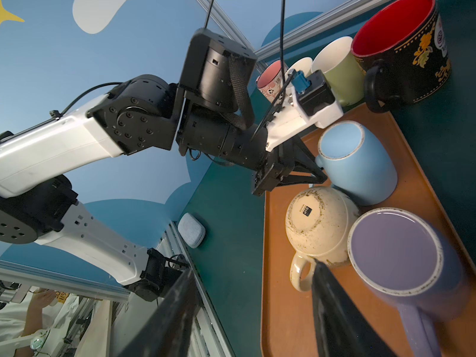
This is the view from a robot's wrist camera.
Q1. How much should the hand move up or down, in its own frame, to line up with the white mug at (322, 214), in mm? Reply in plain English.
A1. The TCP, moving up or down in the tool frame to center on the white mug at (322, 214), needs to go 76 mm down.

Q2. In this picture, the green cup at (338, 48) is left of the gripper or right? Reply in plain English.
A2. From the hand's current position, the green cup at (338, 48) is to the right.

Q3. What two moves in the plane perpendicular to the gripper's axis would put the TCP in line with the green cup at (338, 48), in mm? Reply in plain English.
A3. To line the gripper up with the green cup at (338, 48) in its own frame, it should move 187 mm to the right and 96 mm up.

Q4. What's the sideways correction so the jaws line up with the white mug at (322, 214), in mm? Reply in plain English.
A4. The arm's lateral step to align the jaws with the white mug at (322, 214) is 98 mm to the right.

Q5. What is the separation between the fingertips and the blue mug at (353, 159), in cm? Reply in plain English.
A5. From the end effector fingertips to the blue mug at (353, 159) it is 20.2 cm.

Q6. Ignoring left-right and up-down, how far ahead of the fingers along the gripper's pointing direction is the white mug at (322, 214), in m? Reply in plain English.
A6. The remaining forward travel before the fingers are even with the white mug at (322, 214) is 0.130 m.

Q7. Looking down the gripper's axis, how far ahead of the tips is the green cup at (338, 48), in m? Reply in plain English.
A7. Along the tool axis, the green cup at (338, 48) sits beyond the tool tip by 0.375 m.

